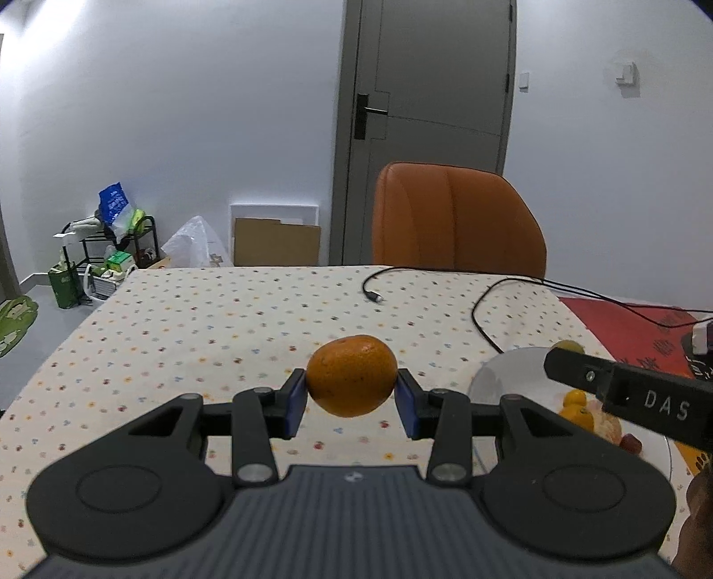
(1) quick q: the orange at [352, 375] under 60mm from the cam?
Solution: no
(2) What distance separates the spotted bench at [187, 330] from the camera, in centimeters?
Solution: 34cm
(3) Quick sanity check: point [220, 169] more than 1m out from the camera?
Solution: yes
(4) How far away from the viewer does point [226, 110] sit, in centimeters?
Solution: 137cm
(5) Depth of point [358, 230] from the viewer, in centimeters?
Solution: 171cm
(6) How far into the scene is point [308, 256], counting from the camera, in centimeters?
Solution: 167cm
